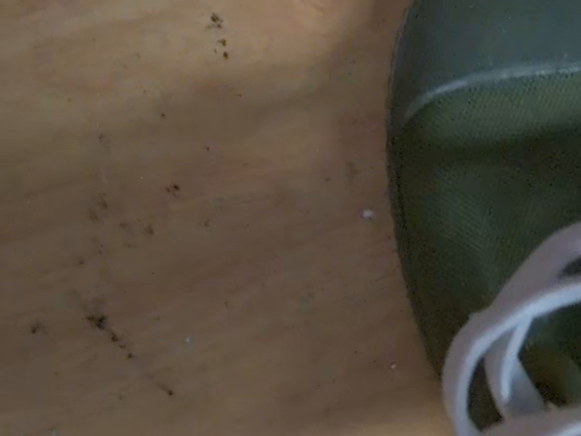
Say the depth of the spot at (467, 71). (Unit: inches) 5.6 inches
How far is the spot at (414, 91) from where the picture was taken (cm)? 14.8 centimeters
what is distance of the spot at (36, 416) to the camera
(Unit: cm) 16.9 centimeters
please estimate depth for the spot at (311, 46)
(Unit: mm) 176 millimeters
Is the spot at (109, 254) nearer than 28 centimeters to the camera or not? Yep
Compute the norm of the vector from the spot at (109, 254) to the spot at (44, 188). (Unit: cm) 2.0 centimeters
